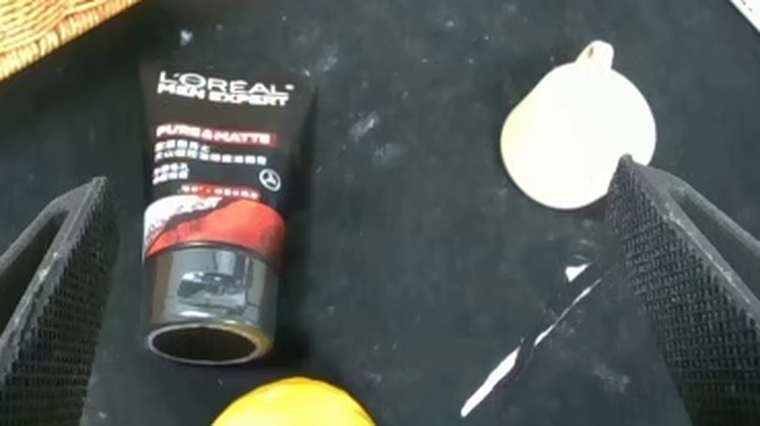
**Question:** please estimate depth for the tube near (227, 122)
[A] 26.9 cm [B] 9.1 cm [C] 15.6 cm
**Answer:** [A] 26.9 cm

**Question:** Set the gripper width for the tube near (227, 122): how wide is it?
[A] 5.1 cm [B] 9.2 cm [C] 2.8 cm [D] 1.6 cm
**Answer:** [A] 5.1 cm

